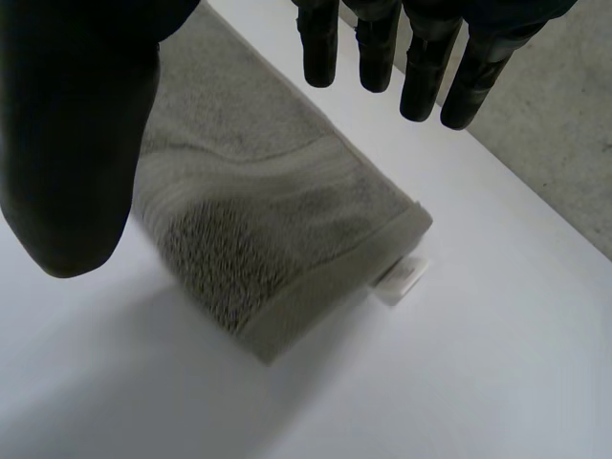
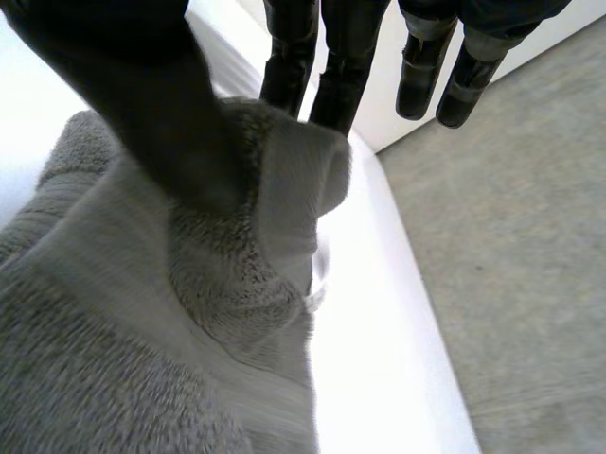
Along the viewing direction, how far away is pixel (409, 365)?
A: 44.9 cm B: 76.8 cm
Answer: A
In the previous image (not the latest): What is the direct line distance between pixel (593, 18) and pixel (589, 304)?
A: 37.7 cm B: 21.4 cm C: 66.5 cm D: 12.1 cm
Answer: A
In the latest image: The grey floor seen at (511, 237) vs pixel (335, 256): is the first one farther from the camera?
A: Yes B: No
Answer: A
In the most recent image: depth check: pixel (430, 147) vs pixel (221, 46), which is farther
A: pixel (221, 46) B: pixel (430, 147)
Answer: B
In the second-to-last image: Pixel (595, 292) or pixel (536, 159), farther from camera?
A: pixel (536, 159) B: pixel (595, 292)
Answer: A
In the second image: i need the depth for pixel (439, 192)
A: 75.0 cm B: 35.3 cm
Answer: A
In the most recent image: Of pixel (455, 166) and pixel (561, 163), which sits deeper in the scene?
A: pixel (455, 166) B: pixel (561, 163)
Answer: A
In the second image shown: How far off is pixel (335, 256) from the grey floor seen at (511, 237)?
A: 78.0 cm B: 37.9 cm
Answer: B
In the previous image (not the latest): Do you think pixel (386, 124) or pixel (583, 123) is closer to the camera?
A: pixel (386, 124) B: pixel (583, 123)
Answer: A
